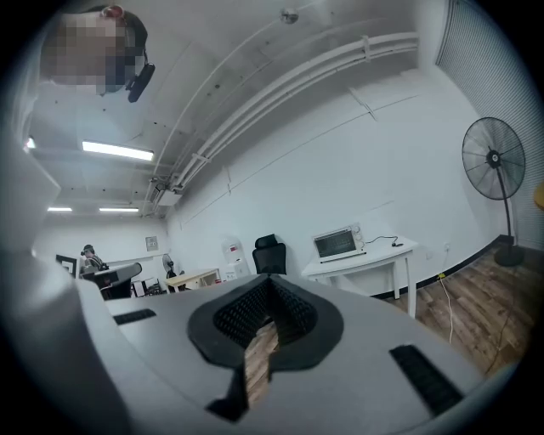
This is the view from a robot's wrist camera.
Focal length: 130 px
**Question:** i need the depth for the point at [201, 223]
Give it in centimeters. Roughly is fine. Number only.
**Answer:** 279

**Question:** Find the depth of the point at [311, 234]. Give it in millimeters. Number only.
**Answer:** 1485

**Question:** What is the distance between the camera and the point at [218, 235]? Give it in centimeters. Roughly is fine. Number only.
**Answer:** 243

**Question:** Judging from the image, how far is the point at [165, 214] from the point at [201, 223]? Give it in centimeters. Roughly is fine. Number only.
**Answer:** 316

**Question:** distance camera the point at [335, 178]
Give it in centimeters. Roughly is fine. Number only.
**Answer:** 134

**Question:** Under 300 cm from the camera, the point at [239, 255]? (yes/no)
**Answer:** Yes

